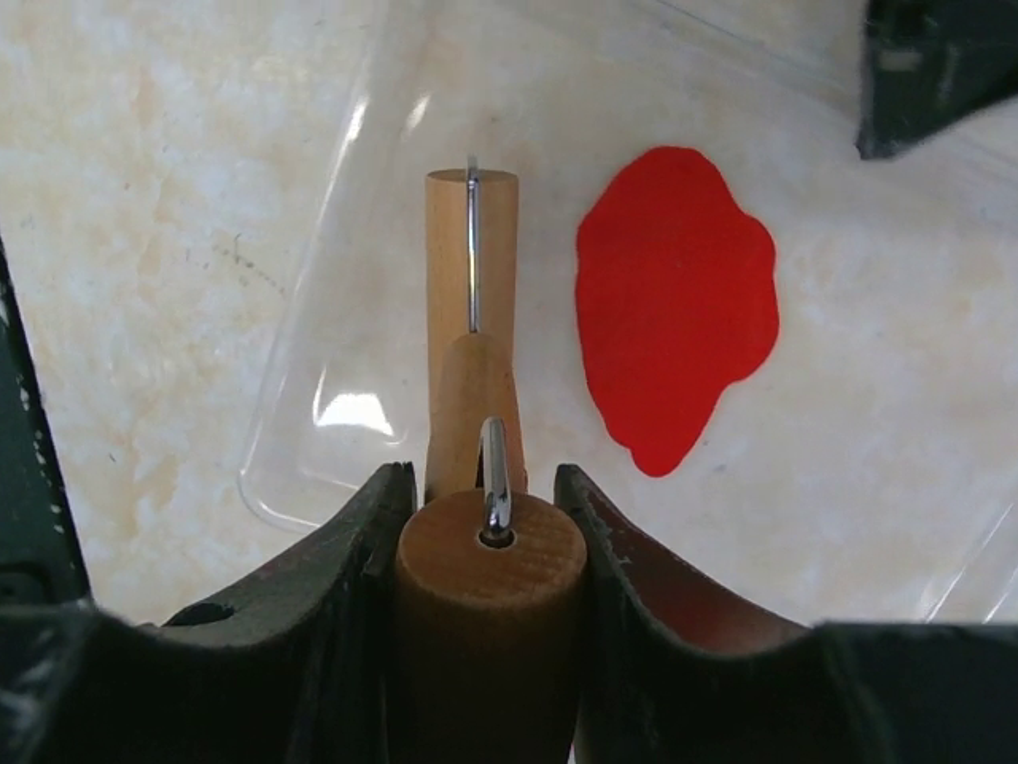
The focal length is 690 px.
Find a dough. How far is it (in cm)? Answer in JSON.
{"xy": [676, 304], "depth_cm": 29.6}
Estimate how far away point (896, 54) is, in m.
0.19
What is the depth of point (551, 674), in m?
0.10
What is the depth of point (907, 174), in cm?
28.7
